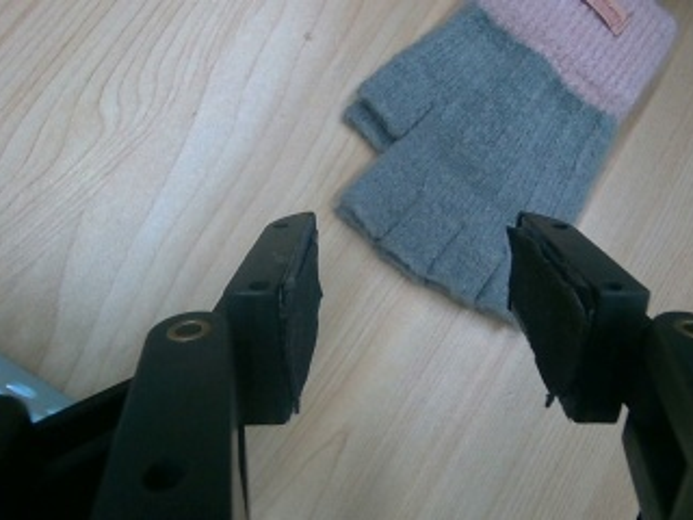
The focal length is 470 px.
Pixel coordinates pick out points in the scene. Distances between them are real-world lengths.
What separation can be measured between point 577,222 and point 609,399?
151 mm

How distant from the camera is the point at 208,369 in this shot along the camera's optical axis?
0.067 metres

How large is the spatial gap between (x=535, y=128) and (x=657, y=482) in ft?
0.590

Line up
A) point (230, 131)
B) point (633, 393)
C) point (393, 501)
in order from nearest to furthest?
1. point (633, 393)
2. point (393, 501)
3. point (230, 131)

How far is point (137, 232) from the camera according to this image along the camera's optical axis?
194 mm

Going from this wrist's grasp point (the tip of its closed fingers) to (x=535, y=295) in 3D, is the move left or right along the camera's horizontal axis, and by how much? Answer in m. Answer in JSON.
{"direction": "right", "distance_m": 0.025}

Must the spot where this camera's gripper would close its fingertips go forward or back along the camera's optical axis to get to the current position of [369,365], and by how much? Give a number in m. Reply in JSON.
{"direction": "forward", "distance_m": 0.085}

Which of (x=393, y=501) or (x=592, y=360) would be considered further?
(x=393, y=501)

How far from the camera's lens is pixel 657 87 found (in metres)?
0.225

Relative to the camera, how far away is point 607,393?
0.077 m

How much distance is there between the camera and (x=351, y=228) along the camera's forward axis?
0.658 feet

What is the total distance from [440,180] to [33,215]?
16.4 cm

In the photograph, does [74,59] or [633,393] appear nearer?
[633,393]

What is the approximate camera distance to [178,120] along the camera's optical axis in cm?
20.4

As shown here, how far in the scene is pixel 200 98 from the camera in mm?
206

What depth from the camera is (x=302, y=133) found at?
206 millimetres

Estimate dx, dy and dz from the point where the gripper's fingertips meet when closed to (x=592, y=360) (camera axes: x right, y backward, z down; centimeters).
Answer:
(2.7, 3.2, 2.1)

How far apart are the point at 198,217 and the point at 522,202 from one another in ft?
0.457

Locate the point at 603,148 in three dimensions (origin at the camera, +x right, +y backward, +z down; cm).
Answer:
(12.3, -21.5, -5.4)

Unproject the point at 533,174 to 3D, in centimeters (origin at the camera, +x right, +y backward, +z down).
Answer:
(8.5, -20.7, -3.9)

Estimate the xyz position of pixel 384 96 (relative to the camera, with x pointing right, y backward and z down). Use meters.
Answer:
(0.017, -0.205, -0.072)

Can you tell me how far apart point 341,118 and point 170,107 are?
0.072 meters

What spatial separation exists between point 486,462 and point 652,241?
12.9cm

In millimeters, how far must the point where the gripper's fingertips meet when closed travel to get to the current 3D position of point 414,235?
93

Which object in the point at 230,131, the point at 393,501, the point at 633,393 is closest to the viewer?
the point at 633,393

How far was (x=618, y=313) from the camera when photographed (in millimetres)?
72

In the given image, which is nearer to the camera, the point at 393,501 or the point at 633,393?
the point at 633,393
